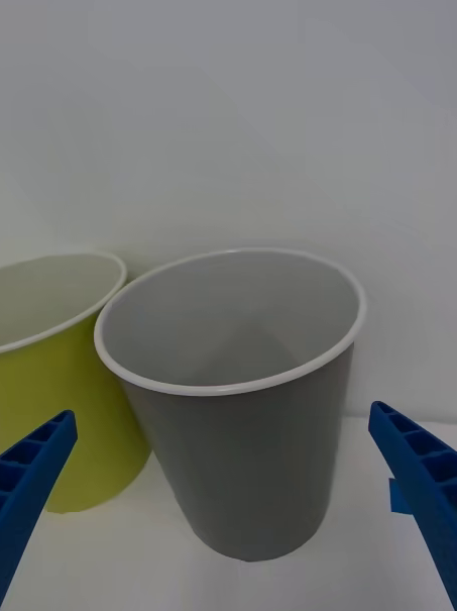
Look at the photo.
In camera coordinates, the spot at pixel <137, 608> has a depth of 0.333 m.
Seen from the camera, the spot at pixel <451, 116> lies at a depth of 0.299 m.
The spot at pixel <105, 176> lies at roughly 0.397 m from the camera.
